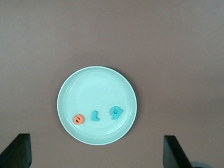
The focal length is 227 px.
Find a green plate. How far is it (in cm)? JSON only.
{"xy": [97, 87], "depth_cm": 57.7}
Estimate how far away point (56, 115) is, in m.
0.592
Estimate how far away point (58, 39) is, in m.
0.581
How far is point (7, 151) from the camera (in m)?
0.124
